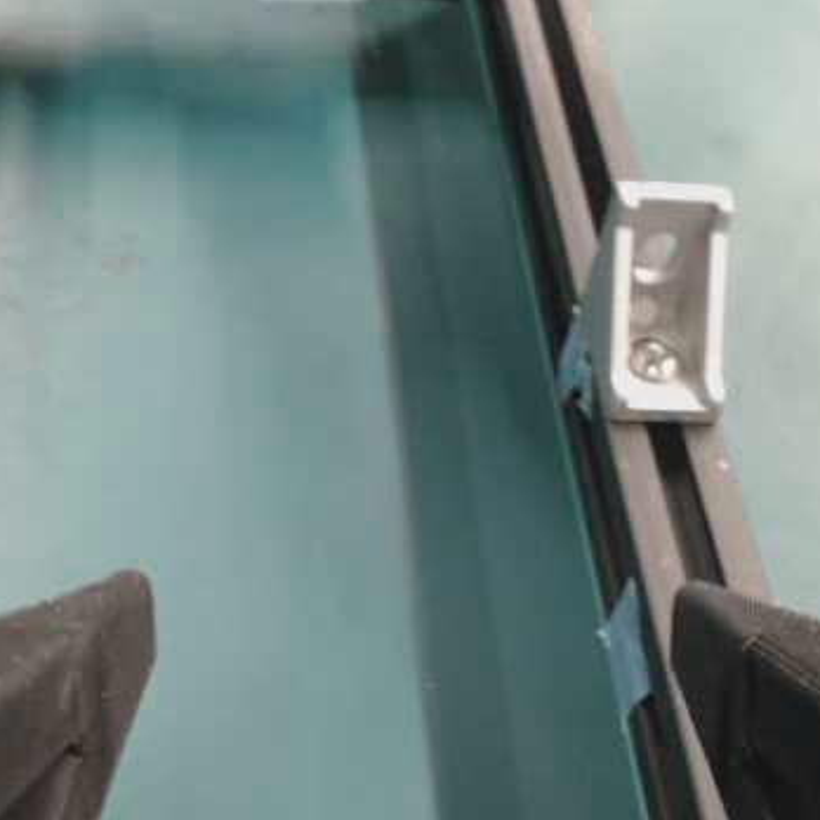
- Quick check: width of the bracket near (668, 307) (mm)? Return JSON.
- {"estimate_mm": 23}
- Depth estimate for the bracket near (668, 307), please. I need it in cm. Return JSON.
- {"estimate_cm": 25.4}
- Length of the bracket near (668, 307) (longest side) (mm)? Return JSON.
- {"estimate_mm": 38}
